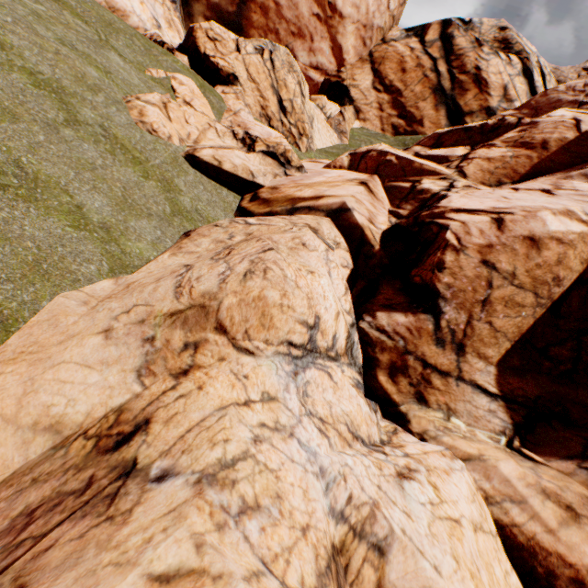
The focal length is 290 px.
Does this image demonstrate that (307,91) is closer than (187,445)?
No

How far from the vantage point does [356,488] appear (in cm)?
408

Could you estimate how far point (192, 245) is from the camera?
8.09 m

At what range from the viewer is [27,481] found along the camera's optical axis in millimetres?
3674

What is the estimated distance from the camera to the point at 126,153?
29.7ft

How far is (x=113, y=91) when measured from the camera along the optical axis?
10242 mm

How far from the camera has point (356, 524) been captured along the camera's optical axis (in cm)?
380

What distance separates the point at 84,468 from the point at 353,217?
9192 mm

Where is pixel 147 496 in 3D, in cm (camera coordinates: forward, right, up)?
(286, -143, -197)

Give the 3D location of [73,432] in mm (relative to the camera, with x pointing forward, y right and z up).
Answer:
(4527, -3388, -2129)

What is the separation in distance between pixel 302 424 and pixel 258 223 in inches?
248

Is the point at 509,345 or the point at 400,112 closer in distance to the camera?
the point at 509,345

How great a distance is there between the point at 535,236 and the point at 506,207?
126 centimetres

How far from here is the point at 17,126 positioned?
24.0 ft

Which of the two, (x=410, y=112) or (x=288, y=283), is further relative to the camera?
(x=410, y=112)

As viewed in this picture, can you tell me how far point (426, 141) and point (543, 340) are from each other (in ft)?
45.5

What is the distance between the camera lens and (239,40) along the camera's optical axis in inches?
677

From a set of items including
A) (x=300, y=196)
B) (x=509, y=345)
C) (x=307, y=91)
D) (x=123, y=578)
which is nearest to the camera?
(x=123, y=578)

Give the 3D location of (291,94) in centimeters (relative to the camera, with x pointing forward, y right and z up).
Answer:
(1859, -15, 1264)

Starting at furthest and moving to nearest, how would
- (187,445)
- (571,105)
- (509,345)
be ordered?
(571,105)
(509,345)
(187,445)

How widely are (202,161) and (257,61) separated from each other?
11.1 m

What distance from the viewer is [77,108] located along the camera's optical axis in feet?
28.7

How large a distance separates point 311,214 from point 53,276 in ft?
24.9
